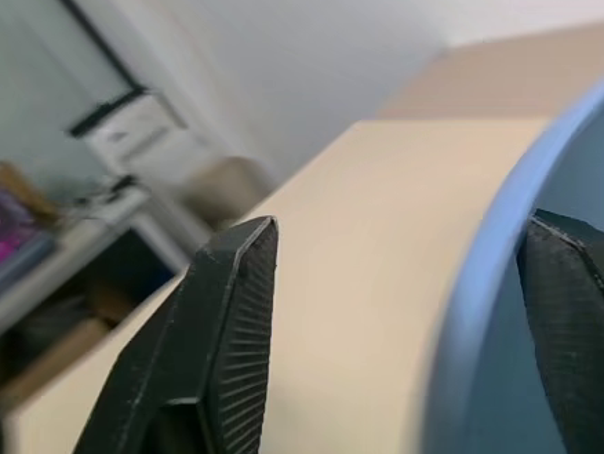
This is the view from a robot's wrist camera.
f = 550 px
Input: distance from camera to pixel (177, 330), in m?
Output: Approximately 0.069 meters.
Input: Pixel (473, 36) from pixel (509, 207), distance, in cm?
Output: Approximately 76.6 centimeters.
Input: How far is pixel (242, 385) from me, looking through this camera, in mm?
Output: Approximately 73 millimeters.
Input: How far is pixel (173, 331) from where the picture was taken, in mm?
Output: Approximately 69 millimeters.
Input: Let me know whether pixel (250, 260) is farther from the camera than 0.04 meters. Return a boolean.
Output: True
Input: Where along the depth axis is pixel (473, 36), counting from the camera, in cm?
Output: Approximately 77.2 centimeters.
